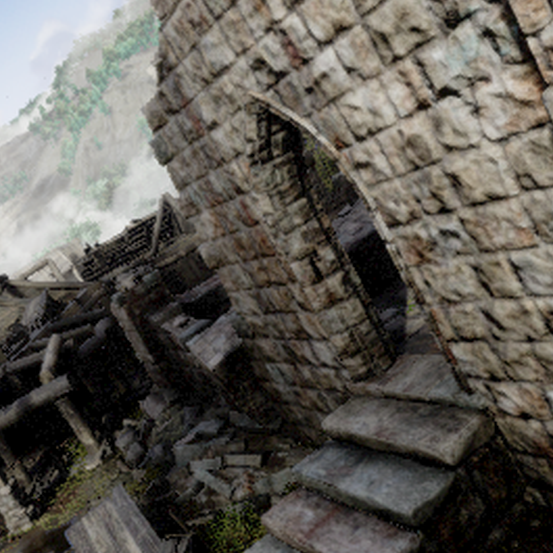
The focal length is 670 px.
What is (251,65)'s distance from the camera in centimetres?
784

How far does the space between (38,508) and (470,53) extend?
15009 mm

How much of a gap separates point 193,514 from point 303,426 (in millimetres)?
2734

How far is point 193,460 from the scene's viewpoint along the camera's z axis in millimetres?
13440

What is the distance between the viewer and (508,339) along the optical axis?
707 centimetres

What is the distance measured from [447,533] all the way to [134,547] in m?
5.95

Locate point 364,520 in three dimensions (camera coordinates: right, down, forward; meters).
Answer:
(0.97, 2.87, 7.92)

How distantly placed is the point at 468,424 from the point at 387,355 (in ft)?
6.64

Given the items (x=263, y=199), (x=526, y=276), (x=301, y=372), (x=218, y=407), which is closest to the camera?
(x=526, y=276)

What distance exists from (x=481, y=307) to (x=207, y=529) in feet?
20.9

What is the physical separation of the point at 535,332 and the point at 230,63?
4.39m

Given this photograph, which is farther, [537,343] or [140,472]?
[140,472]

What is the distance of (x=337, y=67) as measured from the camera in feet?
22.5

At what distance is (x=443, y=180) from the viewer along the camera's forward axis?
6617mm

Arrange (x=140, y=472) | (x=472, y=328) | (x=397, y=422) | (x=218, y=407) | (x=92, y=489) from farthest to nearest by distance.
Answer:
1. (x=92, y=489)
2. (x=140, y=472)
3. (x=218, y=407)
4. (x=397, y=422)
5. (x=472, y=328)

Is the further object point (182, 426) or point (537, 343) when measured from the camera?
point (182, 426)

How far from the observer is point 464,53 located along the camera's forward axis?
227 inches

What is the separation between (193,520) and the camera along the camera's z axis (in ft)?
39.4

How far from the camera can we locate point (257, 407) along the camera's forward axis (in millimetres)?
12629

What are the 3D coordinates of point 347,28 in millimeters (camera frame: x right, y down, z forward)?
(551, -2189, 6516)

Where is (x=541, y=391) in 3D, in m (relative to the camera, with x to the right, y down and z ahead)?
(2.48, 1.16, 7.10)

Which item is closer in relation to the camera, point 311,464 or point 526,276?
point 526,276

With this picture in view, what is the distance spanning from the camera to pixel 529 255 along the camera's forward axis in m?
6.34
